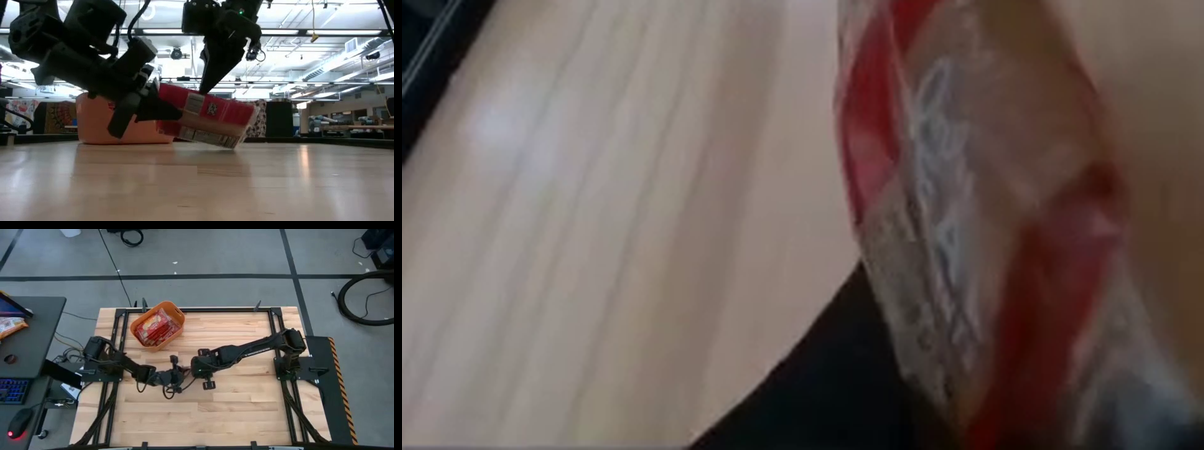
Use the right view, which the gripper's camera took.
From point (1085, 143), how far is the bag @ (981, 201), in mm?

about 10 millimeters

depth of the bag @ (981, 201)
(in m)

about 0.073 meters

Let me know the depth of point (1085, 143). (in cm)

about 7.0 centimeters

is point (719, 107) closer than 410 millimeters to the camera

yes

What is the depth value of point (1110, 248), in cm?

about 6.7 centimeters

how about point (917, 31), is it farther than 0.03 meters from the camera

yes

